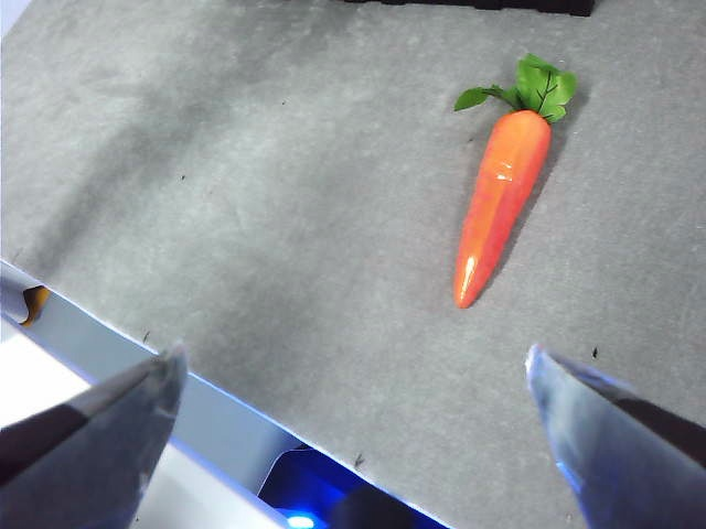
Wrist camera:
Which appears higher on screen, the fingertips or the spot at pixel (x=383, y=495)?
the fingertips
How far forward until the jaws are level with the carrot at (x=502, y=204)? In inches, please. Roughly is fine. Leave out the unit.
8
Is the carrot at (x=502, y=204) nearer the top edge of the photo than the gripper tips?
yes
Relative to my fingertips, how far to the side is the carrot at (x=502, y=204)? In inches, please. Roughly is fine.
right by 4
